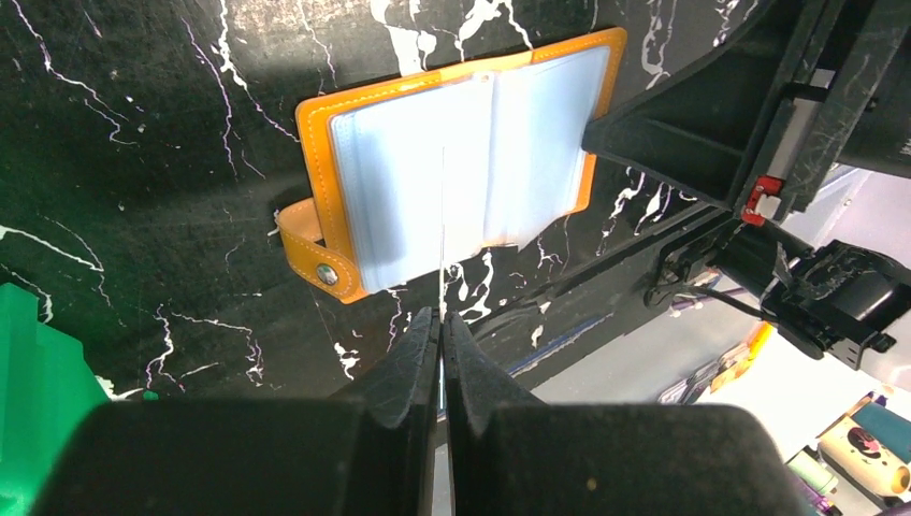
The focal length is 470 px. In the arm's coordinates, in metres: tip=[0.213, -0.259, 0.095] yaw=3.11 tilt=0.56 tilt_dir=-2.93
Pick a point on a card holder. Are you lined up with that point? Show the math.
Card holder: at (444, 153)
Where the gripper would land: (355, 208)
Offset right in the picture ≈ 0.043 m
Offset up in the picture ≈ 0.014 m
Picture right, in the arm's axes = (cos(yaw), sin(yaw)) = (cos(3.11), sin(3.11)) = (-1.000, 0.032)
Picture up, in the arm's axes = (-sin(yaw), cos(yaw)) = (-0.032, -1.000)
Move = offset right × picture right + offset up × picture up = 0.043 × (-1.000, 0.032) + 0.014 × (-0.032, -1.000) = (-0.043, -0.013) m
Goal = tip + move = (0.213, -0.259) + (-0.043, -0.013) = (0.170, -0.272) m
Distance to move = √((-0.043)² + (-0.013)²) = 0.045 m
Lined up (within 0.02 m)? 0.045 ≥ 0.02, so no
